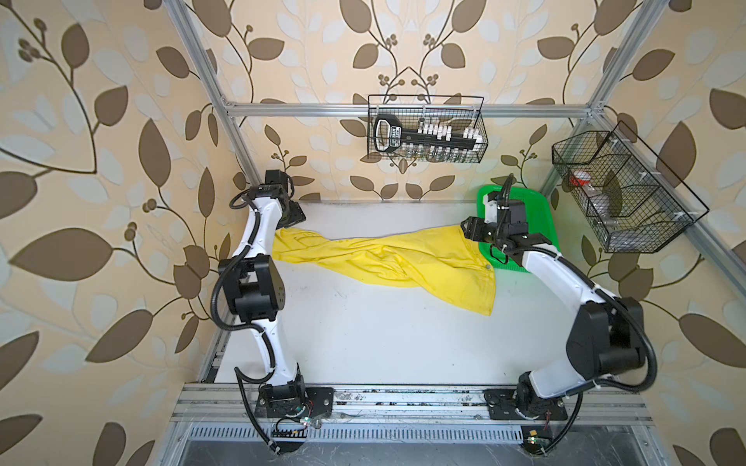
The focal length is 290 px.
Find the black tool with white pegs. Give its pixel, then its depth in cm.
(390, 134), 85.8 cm
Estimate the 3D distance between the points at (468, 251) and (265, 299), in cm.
72.1
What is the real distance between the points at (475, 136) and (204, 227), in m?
0.86
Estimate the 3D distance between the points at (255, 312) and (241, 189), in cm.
69.7
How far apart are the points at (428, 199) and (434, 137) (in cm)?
42.0
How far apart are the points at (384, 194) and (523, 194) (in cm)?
56.9
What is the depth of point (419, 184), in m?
1.21
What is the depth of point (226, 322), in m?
0.94
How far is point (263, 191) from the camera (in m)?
0.67
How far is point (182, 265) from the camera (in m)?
0.78
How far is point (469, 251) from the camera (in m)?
1.03
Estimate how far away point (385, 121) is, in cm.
82.1
